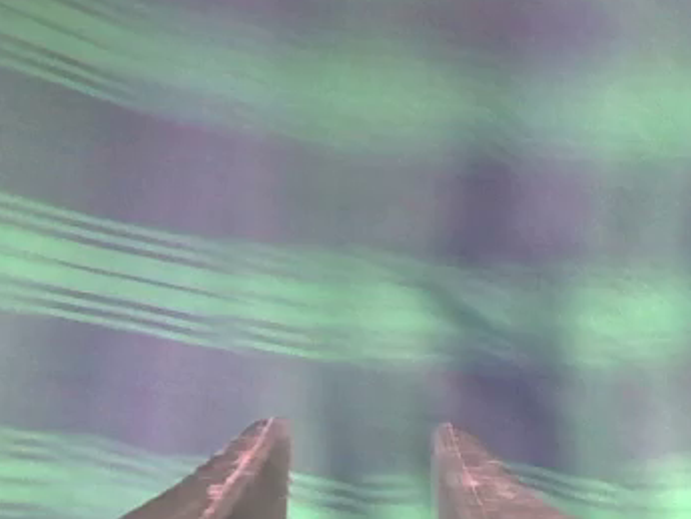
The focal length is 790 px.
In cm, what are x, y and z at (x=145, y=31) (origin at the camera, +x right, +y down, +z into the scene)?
(-7.8, -8.9, 32.3)

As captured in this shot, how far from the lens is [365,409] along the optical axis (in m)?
0.326

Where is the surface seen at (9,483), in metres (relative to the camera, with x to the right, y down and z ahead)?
(-0.138, 0.092, 0.319)

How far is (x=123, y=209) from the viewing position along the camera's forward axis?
322mm

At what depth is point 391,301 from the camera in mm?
327

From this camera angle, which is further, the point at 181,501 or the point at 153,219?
the point at 153,219

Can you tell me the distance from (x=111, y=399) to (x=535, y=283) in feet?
0.601

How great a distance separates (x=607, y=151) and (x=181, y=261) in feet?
0.602

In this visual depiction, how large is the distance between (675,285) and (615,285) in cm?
2.7

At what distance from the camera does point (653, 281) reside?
333 millimetres

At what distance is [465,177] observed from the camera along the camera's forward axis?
329mm

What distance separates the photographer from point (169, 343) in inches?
12.71

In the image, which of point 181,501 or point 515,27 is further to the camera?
point 515,27

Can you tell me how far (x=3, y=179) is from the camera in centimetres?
32.0

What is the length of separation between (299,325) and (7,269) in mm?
118

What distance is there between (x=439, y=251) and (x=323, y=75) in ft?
0.279

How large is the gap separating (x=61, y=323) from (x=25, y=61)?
103mm

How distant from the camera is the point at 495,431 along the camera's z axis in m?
0.329

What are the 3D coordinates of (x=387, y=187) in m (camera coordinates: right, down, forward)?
(0.018, -0.029, 0.327)

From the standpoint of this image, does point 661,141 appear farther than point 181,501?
Yes

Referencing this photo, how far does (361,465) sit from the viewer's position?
326mm
